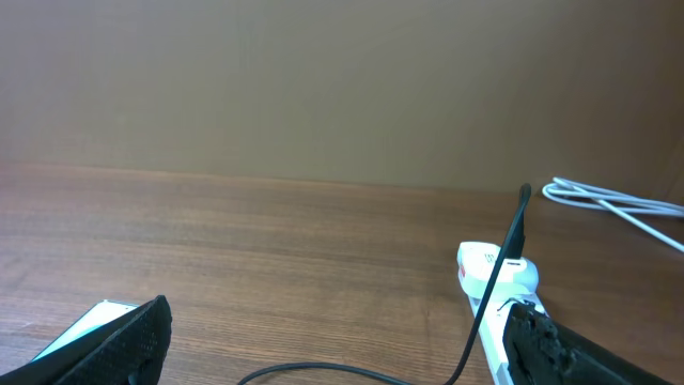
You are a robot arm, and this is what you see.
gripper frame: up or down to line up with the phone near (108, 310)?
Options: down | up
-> down
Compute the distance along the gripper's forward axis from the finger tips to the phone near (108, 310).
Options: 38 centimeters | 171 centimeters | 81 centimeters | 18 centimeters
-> 18 centimeters
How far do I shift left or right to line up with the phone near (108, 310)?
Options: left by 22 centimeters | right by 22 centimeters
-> left by 22 centimeters
